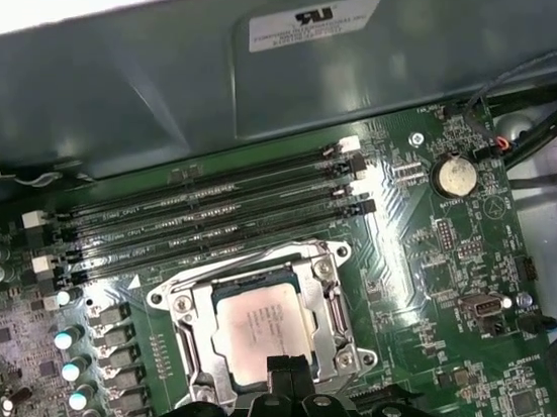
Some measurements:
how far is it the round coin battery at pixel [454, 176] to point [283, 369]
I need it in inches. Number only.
5.1

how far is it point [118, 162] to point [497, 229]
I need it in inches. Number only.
7.6

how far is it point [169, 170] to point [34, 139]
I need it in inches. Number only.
3.0

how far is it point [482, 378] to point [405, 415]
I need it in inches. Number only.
5.2

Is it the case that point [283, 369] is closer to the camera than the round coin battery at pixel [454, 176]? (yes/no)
Yes.

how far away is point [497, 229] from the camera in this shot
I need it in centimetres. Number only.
21.2

